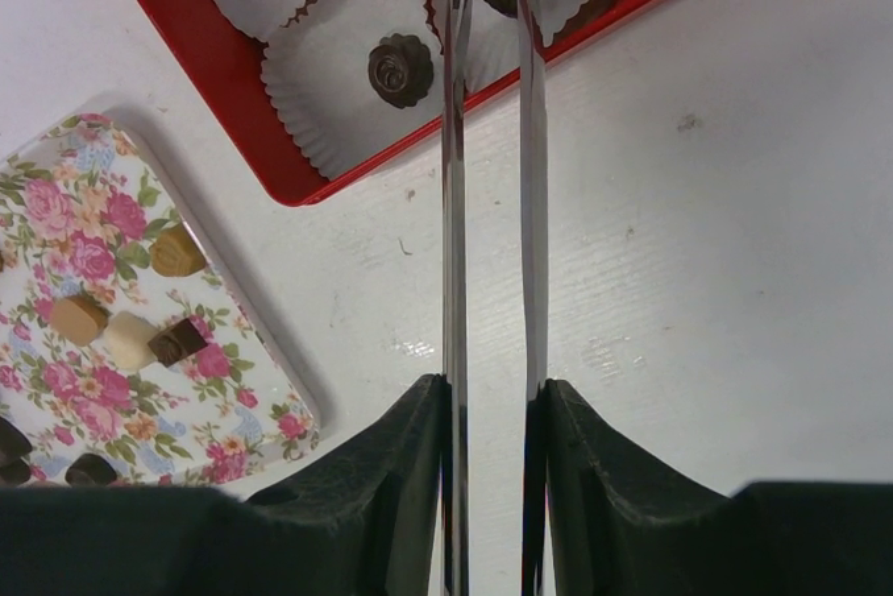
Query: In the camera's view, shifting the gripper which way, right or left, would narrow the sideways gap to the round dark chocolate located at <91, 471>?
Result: left
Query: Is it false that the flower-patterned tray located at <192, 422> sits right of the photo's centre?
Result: yes
